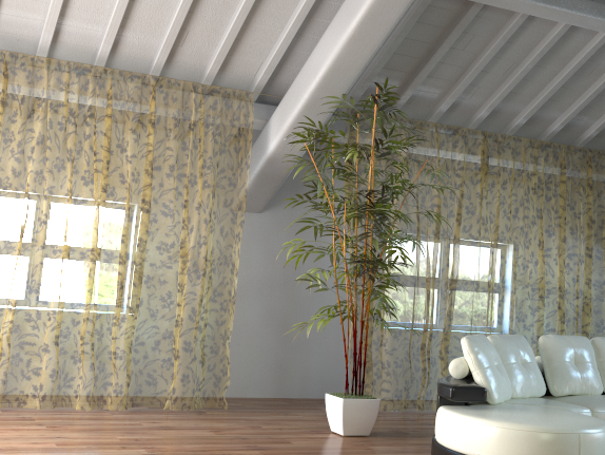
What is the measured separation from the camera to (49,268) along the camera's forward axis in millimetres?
13597

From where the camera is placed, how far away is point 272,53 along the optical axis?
24.4 ft

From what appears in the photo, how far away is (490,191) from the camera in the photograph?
44.5 feet

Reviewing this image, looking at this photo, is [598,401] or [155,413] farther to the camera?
[155,413]

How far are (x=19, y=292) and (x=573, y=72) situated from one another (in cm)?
880

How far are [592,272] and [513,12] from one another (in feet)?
23.3

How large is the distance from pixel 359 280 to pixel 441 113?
491 cm

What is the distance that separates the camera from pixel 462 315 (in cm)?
1300

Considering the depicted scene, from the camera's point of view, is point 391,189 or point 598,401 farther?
point 391,189

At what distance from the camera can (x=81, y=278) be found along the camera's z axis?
13635mm

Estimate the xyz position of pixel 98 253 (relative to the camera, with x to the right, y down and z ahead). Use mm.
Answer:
(-4083, 511, 19380)

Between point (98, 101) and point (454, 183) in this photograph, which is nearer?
point (454, 183)

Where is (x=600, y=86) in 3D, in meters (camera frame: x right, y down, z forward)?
(2.69, -1.27, 8.21)

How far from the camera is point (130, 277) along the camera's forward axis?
13.3 meters

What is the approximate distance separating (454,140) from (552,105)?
15.4 feet

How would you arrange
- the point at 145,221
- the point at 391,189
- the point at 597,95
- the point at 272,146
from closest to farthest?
the point at 391,189
the point at 272,146
the point at 597,95
the point at 145,221

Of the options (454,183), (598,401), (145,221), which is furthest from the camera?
(145,221)

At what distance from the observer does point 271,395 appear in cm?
863

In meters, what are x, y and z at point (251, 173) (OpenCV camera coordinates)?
(-0.43, -0.46, 8.09)

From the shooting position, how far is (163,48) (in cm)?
724

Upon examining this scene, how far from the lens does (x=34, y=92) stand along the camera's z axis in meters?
14.0

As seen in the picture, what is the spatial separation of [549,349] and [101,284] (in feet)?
26.7

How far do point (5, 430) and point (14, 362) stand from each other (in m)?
7.71
